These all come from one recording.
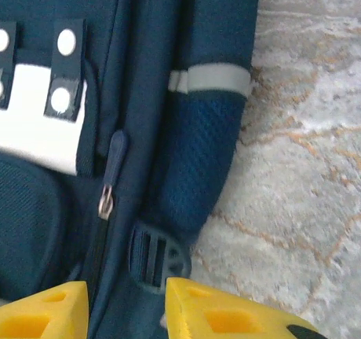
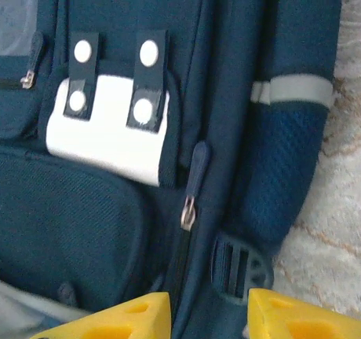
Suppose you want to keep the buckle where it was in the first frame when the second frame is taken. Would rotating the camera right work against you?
no
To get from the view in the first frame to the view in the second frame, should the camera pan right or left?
left
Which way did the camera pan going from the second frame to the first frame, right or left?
right
